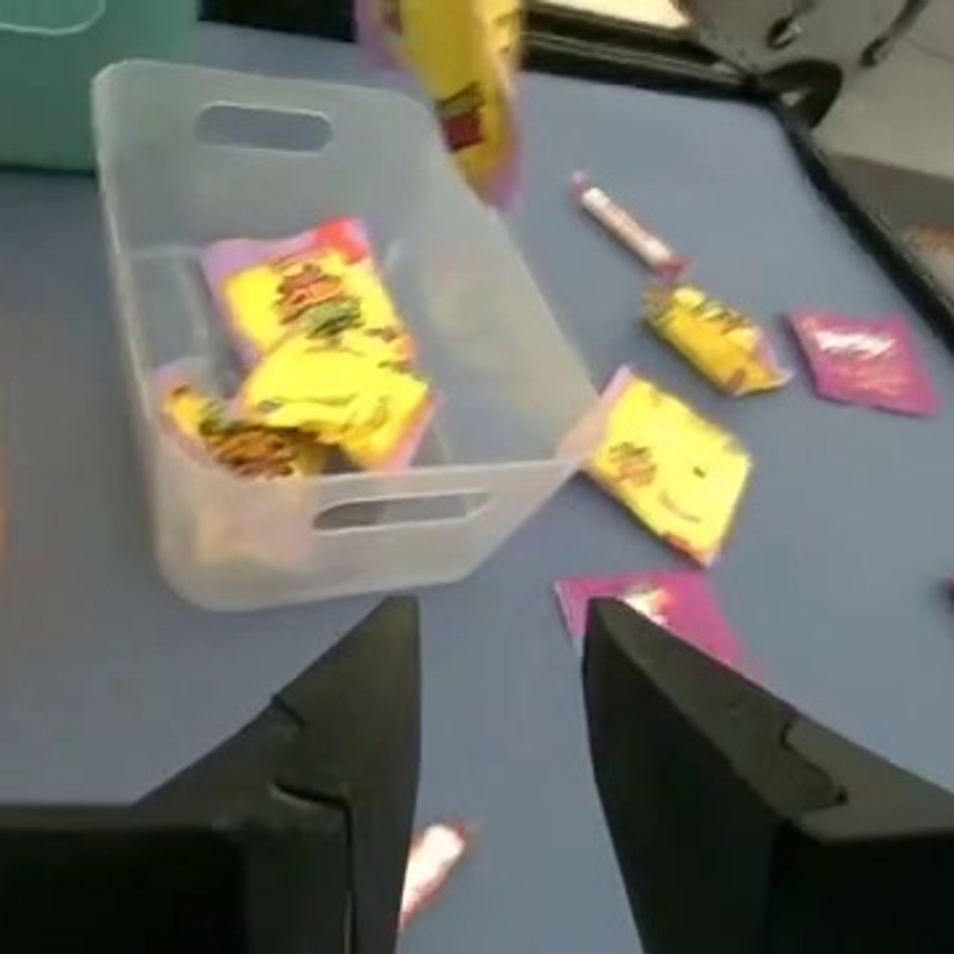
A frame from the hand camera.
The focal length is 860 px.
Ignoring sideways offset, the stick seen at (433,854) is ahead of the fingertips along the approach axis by 10 cm.
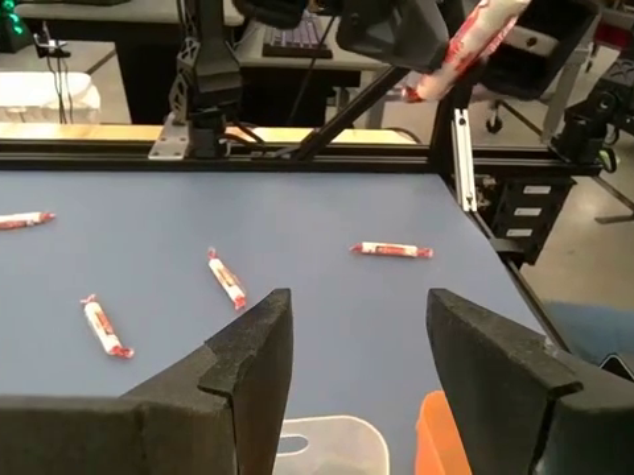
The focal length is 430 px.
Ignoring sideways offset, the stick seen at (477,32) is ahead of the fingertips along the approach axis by 7 cm.
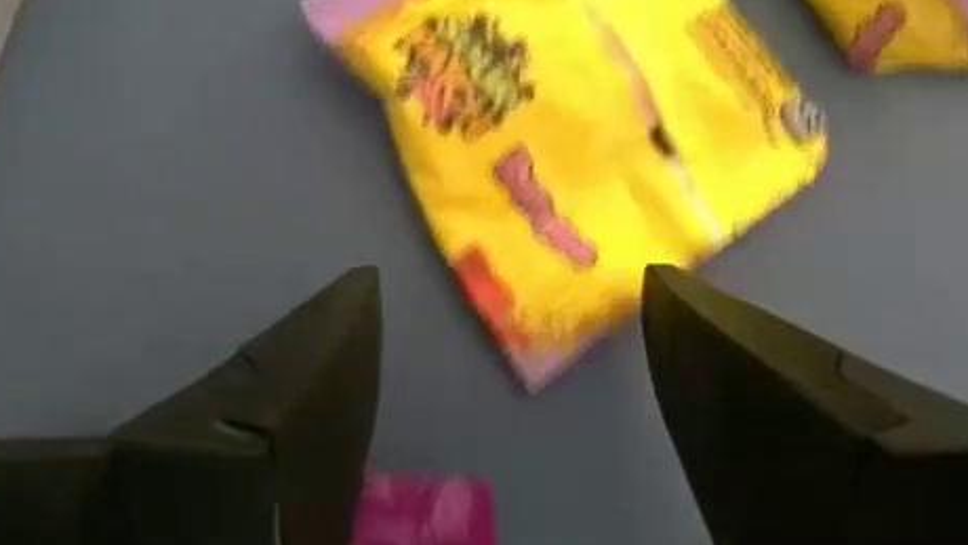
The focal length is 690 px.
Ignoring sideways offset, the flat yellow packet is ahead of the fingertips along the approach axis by 2 cm.
